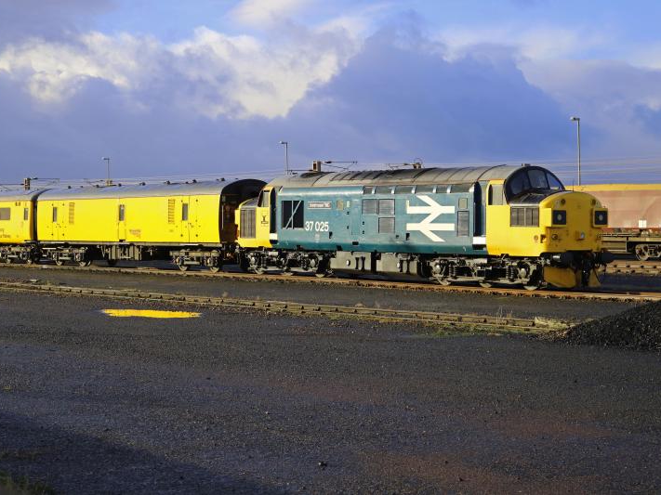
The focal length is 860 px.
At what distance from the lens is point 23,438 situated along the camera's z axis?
8507 mm

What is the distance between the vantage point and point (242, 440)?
854 cm

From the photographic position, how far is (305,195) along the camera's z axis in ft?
96.2

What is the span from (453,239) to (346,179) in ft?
17.0

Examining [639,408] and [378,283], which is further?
[378,283]

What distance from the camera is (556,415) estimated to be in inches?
374

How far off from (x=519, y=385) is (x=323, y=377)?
2648 millimetres

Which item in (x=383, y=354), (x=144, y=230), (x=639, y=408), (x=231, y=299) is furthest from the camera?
(x=144, y=230)

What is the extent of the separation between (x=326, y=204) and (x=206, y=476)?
21.6 meters

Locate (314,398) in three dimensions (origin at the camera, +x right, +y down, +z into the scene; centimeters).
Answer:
(-19, 185, 1049)

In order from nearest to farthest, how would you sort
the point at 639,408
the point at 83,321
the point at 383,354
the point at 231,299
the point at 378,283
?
1. the point at 639,408
2. the point at 383,354
3. the point at 83,321
4. the point at 231,299
5. the point at 378,283

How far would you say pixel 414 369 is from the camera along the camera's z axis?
12.4 metres

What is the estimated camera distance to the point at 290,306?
2043 cm

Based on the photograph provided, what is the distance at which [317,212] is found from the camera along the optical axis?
28858mm

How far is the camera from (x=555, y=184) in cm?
2519

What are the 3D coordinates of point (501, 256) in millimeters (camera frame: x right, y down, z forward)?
(4844, 263, 24341)

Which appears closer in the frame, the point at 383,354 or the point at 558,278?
the point at 383,354

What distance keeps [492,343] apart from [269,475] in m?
8.19

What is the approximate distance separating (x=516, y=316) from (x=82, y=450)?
499 inches

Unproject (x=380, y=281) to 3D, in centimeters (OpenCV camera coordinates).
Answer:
(162, 111, 2768)

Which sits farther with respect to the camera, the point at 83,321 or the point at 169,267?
the point at 169,267

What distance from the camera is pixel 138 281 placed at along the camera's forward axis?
98.8 feet

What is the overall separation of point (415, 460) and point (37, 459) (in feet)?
11.2
